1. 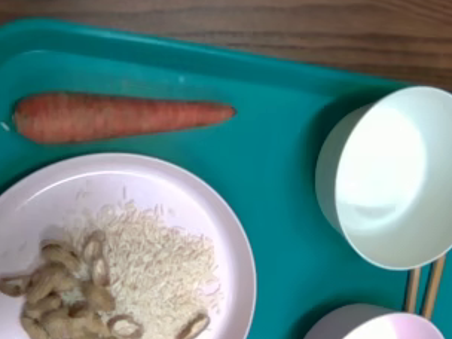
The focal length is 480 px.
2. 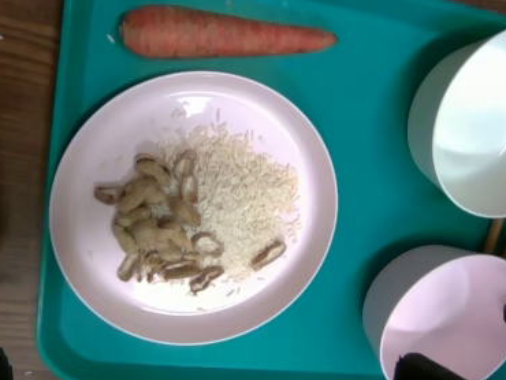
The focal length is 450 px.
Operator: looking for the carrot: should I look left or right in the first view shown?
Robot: left
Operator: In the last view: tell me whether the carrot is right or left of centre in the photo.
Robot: left
